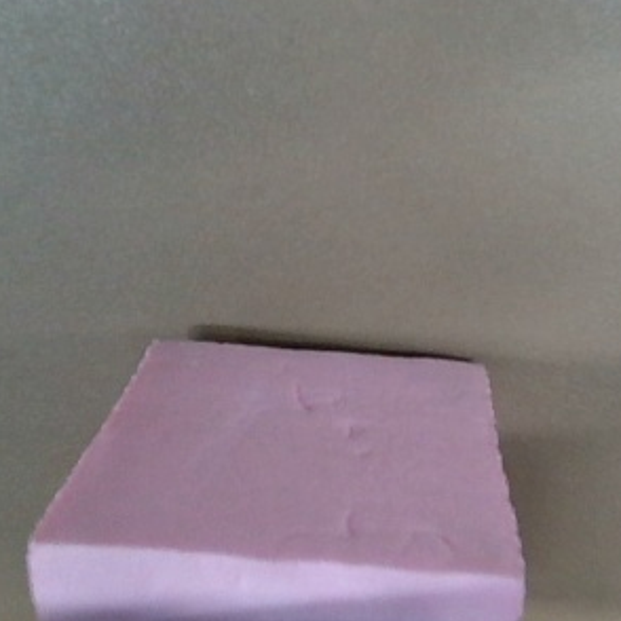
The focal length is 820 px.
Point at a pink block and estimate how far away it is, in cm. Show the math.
Position in the image: (275, 558)
Endpoints: (30, 561), (522, 561)
Apparent size = 522 - 30 = 492 px
Physical size ≈ 5.9 cm
Depth = focal length * physical size / apparent size = 820 * 5.9 / 492 = 9.8 cm
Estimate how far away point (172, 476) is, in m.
0.110
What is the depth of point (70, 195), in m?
0.154
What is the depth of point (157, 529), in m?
0.099
